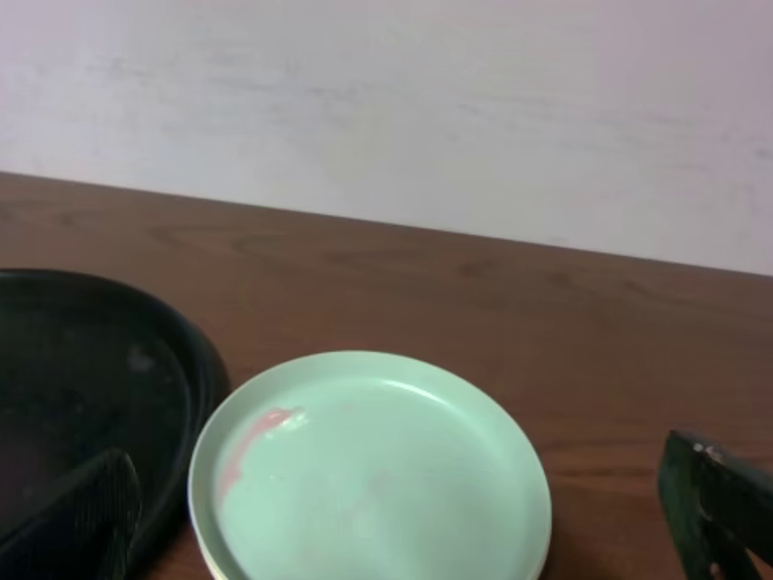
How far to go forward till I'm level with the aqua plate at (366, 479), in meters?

0.153

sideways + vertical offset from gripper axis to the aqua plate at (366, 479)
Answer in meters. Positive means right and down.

[-0.010, 0.147]

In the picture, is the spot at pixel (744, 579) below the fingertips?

Yes.

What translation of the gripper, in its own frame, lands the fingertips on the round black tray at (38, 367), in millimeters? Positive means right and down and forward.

[-238, 126, 232]

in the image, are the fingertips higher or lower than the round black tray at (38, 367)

Lower.

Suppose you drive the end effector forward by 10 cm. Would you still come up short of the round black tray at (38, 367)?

Yes.

